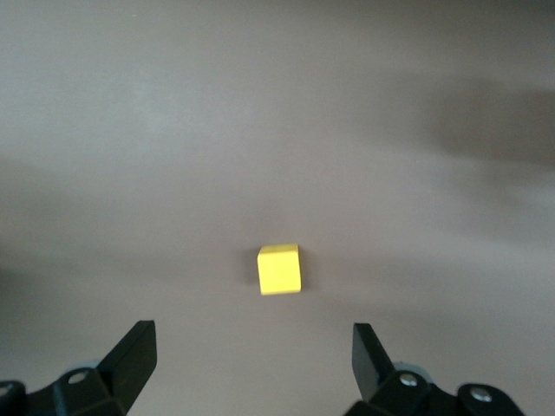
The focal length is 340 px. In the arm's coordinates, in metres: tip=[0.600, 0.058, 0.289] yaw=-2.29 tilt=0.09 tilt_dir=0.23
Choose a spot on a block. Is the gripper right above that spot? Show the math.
Block: pixel (278, 260)
Where the gripper would land: (284, 239)
Error right in the image ≈ -0.005 m
Error up in the image ≈ -0.019 m
Image right, in the arm's axes = (cos(yaw), sin(yaw)) = (cos(-2.29), sin(-2.29)) = (-0.659, -0.752)
Image up, in the arm's axes = (-sin(yaw), cos(yaw)) = (0.752, -0.659)
Move = error right * image right + error up * image up = -0.005 * (-0.659, -0.752) + (-0.019) * (0.752, -0.659) = (-0.011, 0.016) m
Target = tip + move = (0.600, 0.058) + (-0.011, 0.016) = (0.589, 0.074) m
Distance to move = sqrt((-0.011)^2 + 0.016^2) = 0.019 m
Lined up (within 0.02 m)? 0.019 < 0.02, so yes
